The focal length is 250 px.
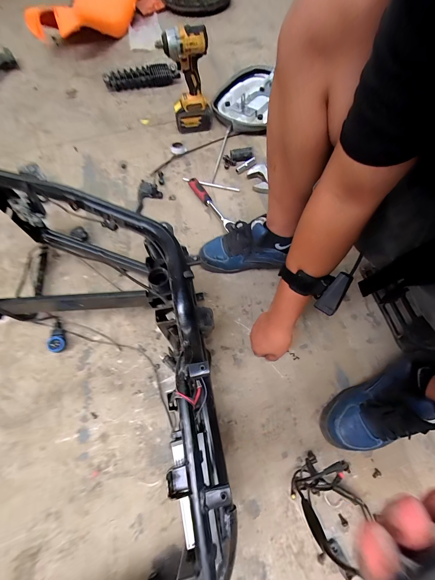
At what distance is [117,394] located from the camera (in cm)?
53.3

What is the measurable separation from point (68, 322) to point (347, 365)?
25.59 inches

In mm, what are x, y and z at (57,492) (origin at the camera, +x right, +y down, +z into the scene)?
(-292, 371, 460)

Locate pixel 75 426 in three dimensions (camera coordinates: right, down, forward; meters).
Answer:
(-0.288, 0.275, 0.507)

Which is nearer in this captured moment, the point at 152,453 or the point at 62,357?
the point at 152,453

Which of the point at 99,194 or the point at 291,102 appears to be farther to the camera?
the point at 99,194

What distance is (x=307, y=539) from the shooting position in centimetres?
43.9

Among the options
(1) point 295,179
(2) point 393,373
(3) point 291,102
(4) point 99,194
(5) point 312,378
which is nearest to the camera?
(3) point 291,102

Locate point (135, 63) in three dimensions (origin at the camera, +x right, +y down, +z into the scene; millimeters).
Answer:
(-343, -942, 1045)

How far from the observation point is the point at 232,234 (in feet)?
2.042

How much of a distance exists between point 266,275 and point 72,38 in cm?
126.3

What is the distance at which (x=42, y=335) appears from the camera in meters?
0.581

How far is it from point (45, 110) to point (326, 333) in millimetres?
1184

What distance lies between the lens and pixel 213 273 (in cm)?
65.8

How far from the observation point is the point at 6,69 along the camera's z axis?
0.971 metres

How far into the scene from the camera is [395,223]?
0.386 metres

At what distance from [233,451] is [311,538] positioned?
18.6 cm

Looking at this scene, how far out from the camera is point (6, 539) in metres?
0.433

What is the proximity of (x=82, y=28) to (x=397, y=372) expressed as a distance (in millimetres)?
1525

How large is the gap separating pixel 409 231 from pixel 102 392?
2.092 feet

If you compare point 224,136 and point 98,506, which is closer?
point 98,506

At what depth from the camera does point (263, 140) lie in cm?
85.4

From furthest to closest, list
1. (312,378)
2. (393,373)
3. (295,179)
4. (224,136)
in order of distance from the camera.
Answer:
(224,136) > (312,378) > (393,373) > (295,179)
